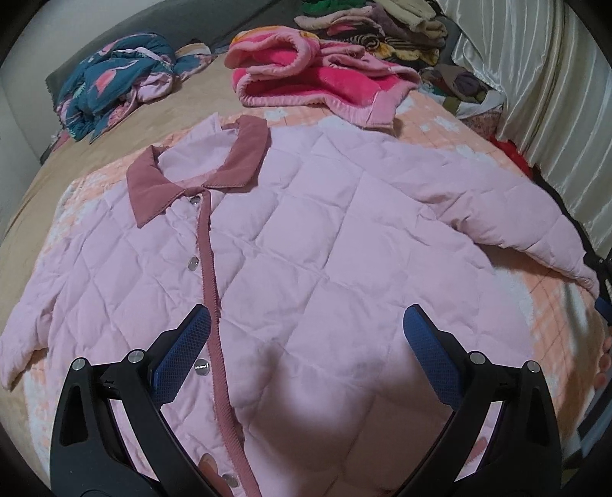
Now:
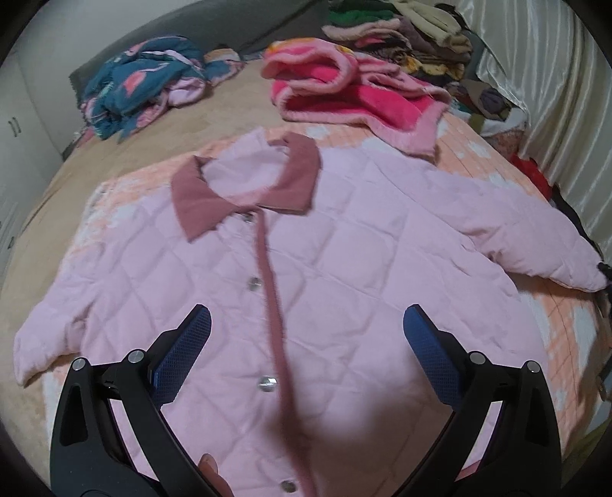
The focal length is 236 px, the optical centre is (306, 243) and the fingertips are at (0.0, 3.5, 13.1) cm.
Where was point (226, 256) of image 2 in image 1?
[171, 238]
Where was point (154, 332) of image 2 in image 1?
[107, 320]
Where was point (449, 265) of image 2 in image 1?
[404, 235]
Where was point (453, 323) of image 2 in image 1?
[409, 300]
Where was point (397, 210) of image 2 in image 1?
[346, 180]
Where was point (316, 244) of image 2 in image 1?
[257, 220]
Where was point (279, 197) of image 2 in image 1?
[225, 176]
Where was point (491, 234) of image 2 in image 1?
[453, 200]
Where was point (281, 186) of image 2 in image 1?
[227, 165]
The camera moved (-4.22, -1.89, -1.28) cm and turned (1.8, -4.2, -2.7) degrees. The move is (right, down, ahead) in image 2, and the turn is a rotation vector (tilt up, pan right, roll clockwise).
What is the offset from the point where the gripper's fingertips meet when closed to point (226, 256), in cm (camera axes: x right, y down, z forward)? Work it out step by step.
In image 1: (171, 238)
Lens distortion: too large to triangulate
Depth ≈ 25.1 cm
Right of the camera ≈ -8.9 cm
Down from the camera ≈ 1.4 cm
Offset = (right, down, depth) − fingertips = (-8.9, 1.4, 25.1) − (0.0, 3.5, 13.1) = (-8.9, -2.1, 12.0) cm
Between the fingers? no
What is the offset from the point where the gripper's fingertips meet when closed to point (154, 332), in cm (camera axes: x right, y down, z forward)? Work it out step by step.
In image 1: (107, 320)
Lens distortion: too large to triangulate
Depth ≈ 20.1 cm
Right of the camera ≈ -16.2 cm
Down from the camera ≈ 9.6 cm
Offset = (right, down, depth) − fingertips = (-16.2, 9.6, 20.1) − (0.0, 3.5, 13.1) = (-16.2, 6.1, 7.0) cm
Between the fingers? no
